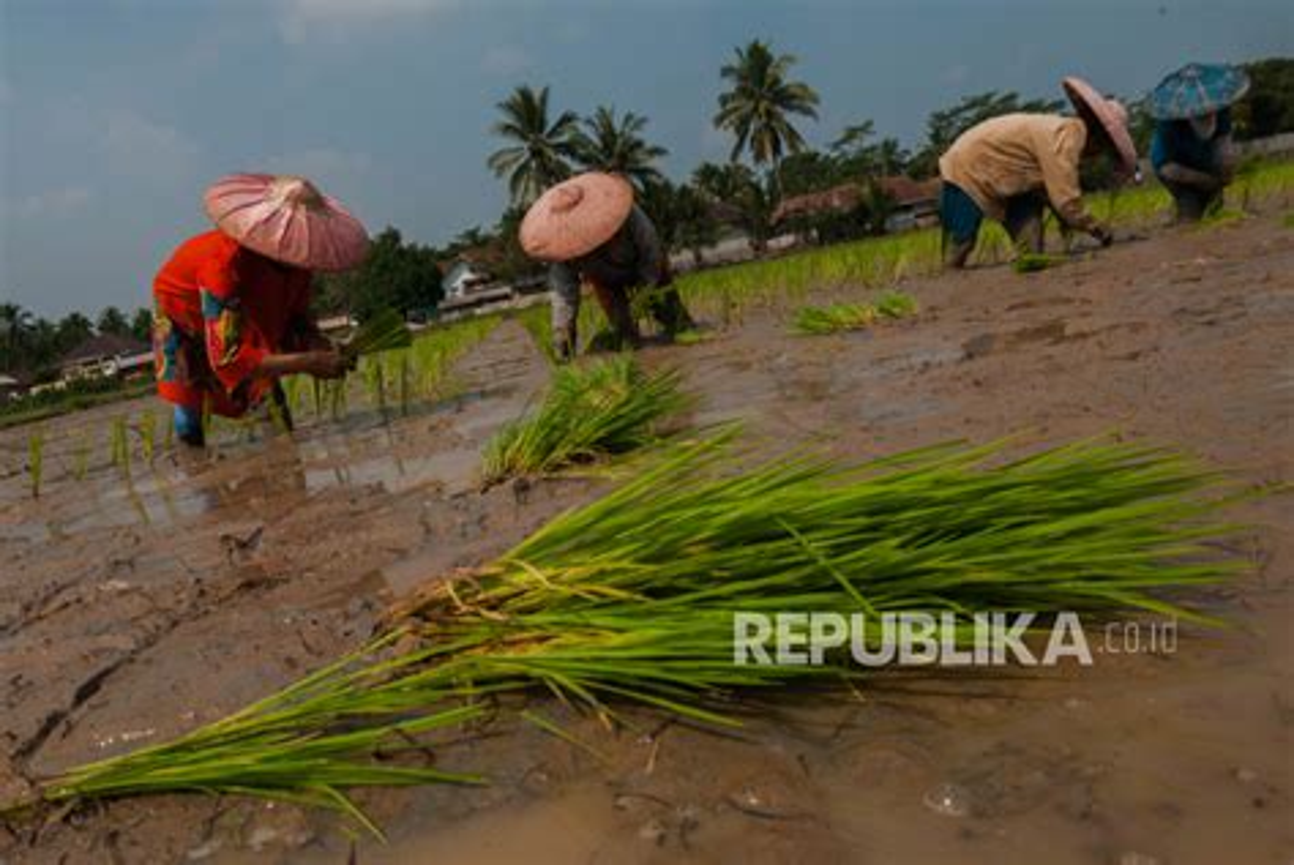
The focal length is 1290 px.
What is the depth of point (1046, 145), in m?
5.257
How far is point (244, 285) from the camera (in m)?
3.770
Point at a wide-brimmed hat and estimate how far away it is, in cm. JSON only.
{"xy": [288, 222], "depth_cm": 356.0}
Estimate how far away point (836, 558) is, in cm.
178.7
